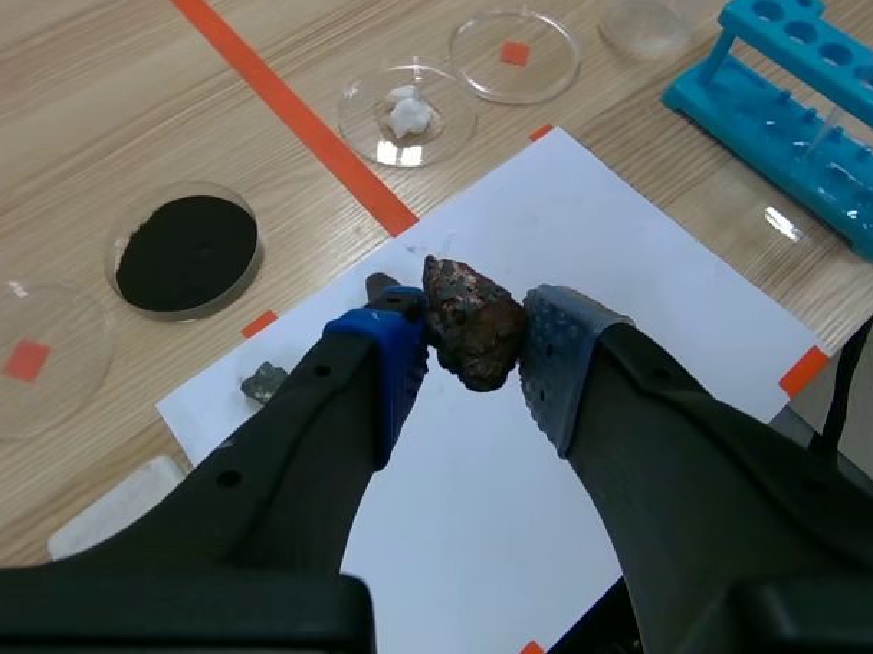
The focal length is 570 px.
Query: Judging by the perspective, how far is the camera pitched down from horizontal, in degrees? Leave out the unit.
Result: 65
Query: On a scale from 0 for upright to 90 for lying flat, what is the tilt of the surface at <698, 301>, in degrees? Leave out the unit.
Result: 90
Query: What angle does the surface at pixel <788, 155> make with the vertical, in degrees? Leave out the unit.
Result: 86
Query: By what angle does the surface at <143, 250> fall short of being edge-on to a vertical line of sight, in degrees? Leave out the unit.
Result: 87
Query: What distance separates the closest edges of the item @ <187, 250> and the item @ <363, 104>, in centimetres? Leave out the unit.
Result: 7.9
